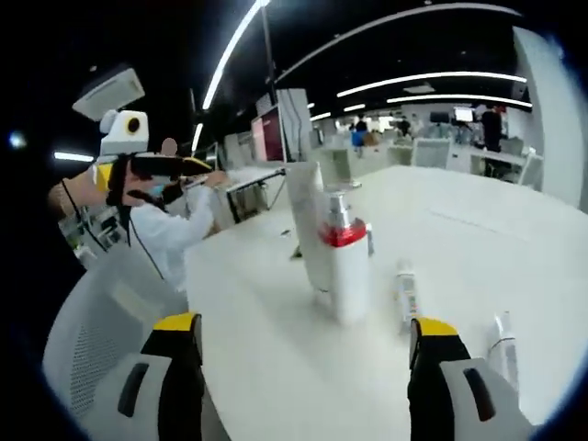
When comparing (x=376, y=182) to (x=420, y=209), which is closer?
(x=420, y=209)

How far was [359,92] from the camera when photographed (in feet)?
14.378

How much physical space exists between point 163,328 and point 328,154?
3886 mm

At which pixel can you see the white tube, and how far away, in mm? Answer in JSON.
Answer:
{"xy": [306, 230], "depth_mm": 215}

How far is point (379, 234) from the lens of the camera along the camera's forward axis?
389 millimetres

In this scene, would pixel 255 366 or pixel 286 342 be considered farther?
pixel 286 342

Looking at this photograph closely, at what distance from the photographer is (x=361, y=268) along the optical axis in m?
0.178

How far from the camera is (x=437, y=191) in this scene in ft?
1.789

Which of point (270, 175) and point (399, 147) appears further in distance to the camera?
point (399, 147)

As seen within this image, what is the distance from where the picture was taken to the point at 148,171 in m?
0.210

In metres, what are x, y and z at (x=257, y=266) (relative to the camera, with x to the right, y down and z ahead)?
(-0.095, 0.076, 0.375)

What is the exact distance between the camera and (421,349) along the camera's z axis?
63mm

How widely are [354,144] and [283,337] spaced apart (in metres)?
3.148

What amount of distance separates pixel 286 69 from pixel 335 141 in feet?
7.160

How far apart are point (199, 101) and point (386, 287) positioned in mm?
4803

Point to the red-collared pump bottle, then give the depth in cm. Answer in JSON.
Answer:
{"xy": [346, 262], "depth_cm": 16.8}

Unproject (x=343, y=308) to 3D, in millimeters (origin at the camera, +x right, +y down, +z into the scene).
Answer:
(42, 87, 198)

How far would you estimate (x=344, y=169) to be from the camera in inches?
142.41

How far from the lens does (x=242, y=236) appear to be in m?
0.533
